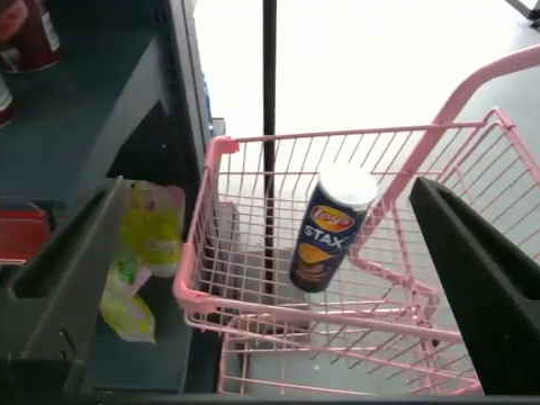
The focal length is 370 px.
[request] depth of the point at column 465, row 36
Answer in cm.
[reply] 252.1 cm or so.
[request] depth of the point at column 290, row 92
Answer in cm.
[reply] Around 208.8 cm.
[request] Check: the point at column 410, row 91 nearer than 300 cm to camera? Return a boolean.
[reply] True
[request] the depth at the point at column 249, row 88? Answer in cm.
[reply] Roughly 211.4 cm from the viewpoint.
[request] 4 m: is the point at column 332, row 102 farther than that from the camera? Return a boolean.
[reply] False
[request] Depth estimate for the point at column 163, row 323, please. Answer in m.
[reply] I'd estimate 0.600 m.
